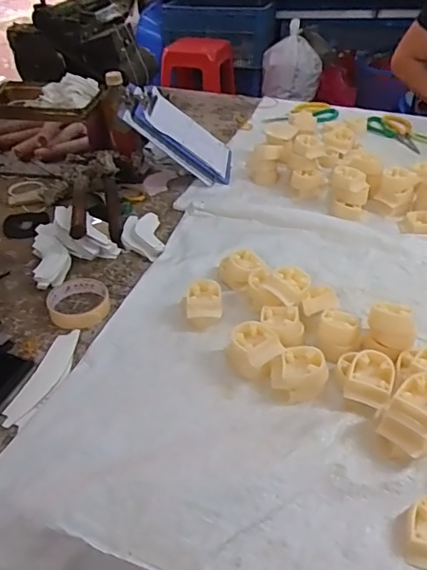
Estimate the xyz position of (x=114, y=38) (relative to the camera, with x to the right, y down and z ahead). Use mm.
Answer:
(-211, -526, 1052)

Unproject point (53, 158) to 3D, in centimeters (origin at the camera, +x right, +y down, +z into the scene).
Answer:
(-32.1, -25.5, 98.4)

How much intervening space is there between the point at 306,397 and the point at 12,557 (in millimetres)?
333

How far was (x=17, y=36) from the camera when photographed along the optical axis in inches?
46.15

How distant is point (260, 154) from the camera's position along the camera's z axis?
3.238 ft

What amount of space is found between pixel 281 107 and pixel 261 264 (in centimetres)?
71.9

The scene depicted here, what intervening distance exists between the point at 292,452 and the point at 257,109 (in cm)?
101.2

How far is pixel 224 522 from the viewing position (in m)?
0.451

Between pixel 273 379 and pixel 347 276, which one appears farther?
pixel 347 276

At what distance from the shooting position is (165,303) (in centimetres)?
69.2

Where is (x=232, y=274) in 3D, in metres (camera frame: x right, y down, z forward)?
(0.028, -0.016, 0.730)

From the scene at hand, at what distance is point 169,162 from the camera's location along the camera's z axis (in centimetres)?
105.5

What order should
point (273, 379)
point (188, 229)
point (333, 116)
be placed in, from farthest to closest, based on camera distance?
point (333, 116) → point (188, 229) → point (273, 379)

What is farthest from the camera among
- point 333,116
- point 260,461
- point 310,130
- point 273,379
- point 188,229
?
point 333,116

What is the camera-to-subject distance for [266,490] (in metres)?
0.474

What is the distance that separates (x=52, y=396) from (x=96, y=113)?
0.629 metres

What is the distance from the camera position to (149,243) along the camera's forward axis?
0.775m

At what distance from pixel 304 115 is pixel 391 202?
35.2 cm

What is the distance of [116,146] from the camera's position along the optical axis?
102.6 cm

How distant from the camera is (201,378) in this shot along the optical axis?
59.7 cm

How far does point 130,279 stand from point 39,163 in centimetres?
41.3

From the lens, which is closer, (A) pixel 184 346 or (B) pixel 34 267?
(A) pixel 184 346

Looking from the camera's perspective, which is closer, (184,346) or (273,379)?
(273,379)
